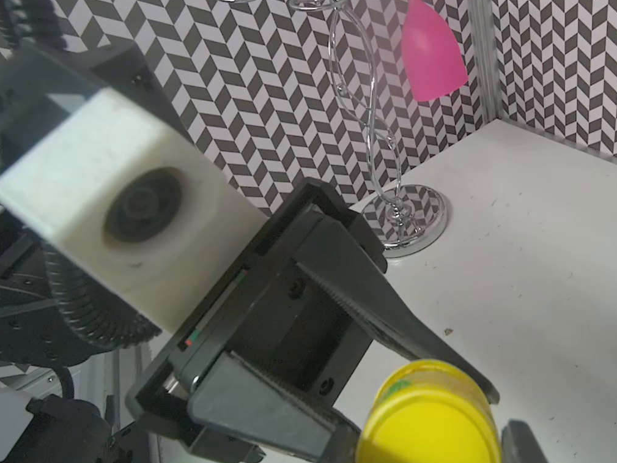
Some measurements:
### Guess how far the spot at (75, 213) is from the lens. No need to be exact.
about 92 mm

### Guess how far the spot at (170, 296) is from the lens. No need to be exact.
about 145 mm

### Guess how far the spot at (48, 422) is from the lens. No need to be exact.
about 403 mm

### Guess how far the spot at (414, 138) is from the lens. No need to be exact.
about 757 mm

